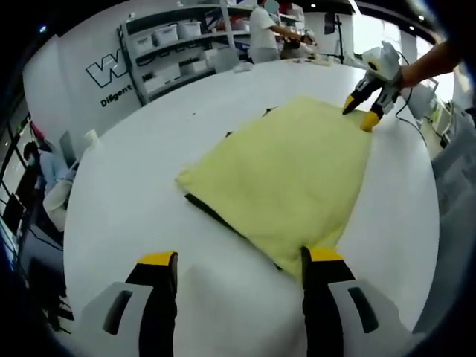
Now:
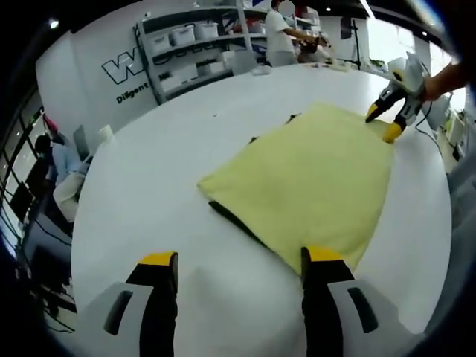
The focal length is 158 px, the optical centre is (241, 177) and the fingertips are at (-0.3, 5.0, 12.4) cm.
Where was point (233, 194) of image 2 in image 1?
[209, 187]
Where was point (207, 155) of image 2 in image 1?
[185, 151]
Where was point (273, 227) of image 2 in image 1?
[246, 216]
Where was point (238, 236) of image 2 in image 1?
[215, 227]
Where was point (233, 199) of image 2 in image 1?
[209, 192]
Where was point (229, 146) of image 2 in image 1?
[206, 142]
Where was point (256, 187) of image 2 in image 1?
[229, 178]
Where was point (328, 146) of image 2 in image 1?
[302, 136]
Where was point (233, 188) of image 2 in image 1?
[209, 181]
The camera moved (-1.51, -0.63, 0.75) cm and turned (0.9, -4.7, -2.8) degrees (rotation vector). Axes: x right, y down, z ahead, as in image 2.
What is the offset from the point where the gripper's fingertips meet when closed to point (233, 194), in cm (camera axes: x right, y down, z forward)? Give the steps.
In image 1: (209, 187)
Lens distortion: too large to triangulate
Depth by eye ~ 18.4 cm
Right of the camera ~ -0.8 cm
Down from the camera ~ 1.9 cm
Offset = (right, down, depth) - fingertips = (-0.8, 1.9, 18.4) - (-0.3, 5.0, 12.4) = (-0.5, -3.1, 6.0) cm
Between the fingers? no
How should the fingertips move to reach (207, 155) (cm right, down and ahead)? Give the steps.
In image 1: (185, 151)
Lens distortion: small
With the camera's turn undone = (185, 151) rotated by (-0.9, 4.7, 2.8) degrees = (201, 152)
Shift in x = 201 - 207 = -6 px, too small to triangulate
Depth by eye ~ 26.7 cm
Right of the camera ~ -5.9 cm
Down from the camera ~ -4.0 cm
Offset = (right, down, depth) - fingertips = (-5.9, -4.0, 26.7) - (-0.3, 5.0, 12.4) = (-5.6, -9.0, 14.3) cm
Between the fingers? no
